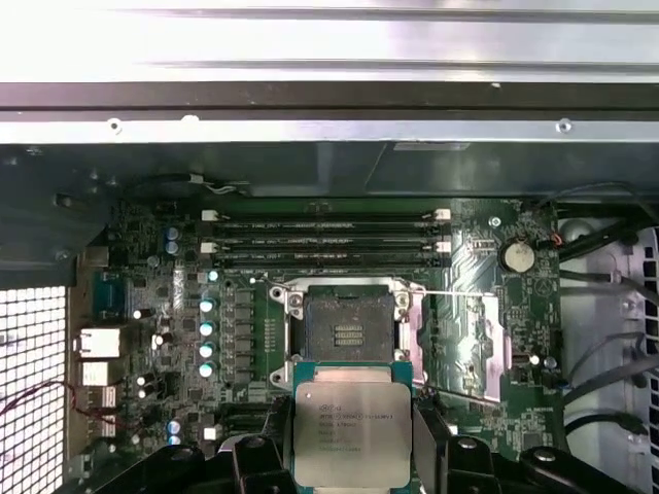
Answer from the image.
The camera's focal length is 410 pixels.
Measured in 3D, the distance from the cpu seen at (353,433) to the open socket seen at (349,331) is 12.1 cm.
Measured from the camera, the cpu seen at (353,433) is 14.8 cm away.
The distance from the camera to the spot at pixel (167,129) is 12.3 cm.
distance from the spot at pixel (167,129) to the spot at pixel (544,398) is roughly 27.9 cm
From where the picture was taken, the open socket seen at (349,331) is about 26.8 cm away.
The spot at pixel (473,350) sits 27.1 cm from the camera.
